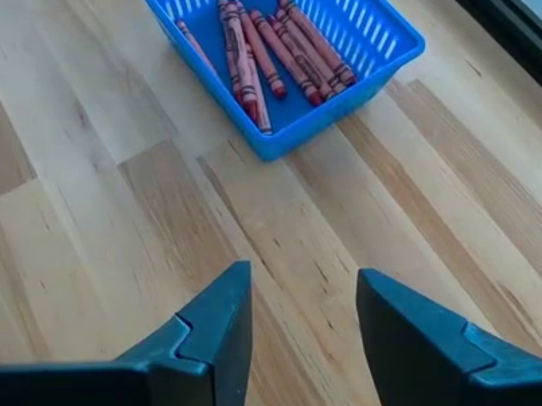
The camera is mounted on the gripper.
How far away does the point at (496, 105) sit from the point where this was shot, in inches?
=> 11.7 in
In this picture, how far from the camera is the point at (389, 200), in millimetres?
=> 270 mm
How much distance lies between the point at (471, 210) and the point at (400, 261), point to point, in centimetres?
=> 5.8 cm
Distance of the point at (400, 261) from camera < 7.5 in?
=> No
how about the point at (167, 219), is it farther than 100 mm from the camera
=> Yes
